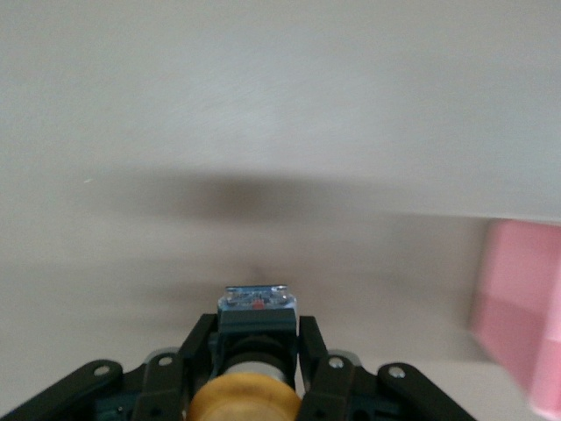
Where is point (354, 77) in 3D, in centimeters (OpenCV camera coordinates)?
(4.6, -8.5, 21.5)

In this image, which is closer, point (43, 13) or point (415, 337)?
point (43, 13)

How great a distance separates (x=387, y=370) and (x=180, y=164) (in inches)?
6.59

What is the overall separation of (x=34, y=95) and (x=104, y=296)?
13.3 cm

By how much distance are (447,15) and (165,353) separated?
24.7cm

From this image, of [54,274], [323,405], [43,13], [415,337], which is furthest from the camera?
[415,337]

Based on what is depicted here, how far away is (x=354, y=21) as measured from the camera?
0.21m

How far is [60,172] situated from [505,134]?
0.29 metres

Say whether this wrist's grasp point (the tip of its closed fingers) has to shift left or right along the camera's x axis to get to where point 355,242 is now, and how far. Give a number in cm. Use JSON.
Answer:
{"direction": "right", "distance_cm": 6.1}

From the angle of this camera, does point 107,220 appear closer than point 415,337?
Yes

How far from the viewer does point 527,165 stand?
0.23 meters

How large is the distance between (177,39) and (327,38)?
0.301 ft

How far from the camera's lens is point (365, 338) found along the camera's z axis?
24.6cm

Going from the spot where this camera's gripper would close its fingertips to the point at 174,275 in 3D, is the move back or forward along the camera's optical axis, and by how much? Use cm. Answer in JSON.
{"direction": "forward", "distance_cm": 6.4}

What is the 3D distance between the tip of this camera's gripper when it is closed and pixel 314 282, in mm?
80

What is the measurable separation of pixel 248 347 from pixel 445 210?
17.3cm

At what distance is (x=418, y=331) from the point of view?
248 millimetres

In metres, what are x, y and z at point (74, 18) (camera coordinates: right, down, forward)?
(-0.123, -0.113, 0.198)

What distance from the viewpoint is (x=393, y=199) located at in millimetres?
230

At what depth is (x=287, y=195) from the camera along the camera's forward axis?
224 mm

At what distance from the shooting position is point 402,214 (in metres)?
0.23

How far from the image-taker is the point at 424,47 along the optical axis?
215 millimetres

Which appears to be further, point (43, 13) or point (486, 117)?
point (486, 117)

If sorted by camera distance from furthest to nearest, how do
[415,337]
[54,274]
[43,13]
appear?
[415,337] → [54,274] → [43,13]

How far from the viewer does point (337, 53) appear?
212mm

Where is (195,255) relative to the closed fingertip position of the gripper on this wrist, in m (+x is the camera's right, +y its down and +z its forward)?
(-0.048, -0.031, 0.062)

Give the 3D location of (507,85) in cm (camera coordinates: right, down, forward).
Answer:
(14.9, -8.4, 22.3)
